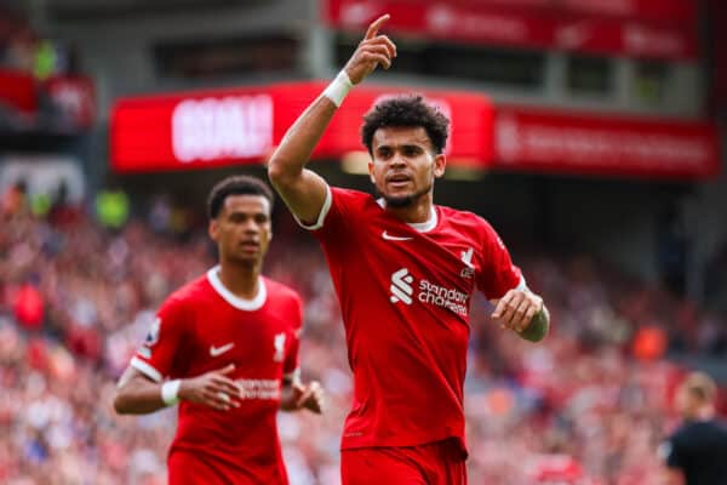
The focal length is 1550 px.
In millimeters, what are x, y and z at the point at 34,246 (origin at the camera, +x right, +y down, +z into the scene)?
(-4418, 57, 20844)

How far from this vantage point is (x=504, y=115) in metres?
30.4

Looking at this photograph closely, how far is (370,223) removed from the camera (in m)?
6.65

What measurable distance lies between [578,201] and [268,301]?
2810 centimetres

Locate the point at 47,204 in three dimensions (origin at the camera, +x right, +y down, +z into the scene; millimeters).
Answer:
(-5208, -630, 25609)

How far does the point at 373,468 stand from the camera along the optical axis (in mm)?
6539

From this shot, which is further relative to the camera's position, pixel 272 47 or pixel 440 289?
pixel 272 47

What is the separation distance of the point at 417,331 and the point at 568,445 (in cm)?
1598

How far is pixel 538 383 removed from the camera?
2573 centimetres

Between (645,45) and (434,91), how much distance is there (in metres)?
6.32

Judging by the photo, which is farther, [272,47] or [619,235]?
[619,235]

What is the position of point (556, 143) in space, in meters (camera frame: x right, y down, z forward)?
(3.93, -2.01, 31.59)

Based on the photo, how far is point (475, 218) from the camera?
23.2 feet

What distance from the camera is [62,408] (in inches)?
654

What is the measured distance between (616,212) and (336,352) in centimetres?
1462

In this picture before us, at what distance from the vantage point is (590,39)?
104ft

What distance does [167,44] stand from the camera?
29938 mm

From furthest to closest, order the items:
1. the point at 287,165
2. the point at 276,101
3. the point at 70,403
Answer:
the point at 276,101
the point at 70,403
the point at 287,165

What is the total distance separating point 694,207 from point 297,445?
19.5 metres

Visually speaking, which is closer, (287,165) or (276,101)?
(287,165)

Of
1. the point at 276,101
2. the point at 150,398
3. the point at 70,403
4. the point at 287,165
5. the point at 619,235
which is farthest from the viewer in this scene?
the point at 619,235

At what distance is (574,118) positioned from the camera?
31812mm

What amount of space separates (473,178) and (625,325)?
5407 millimetres
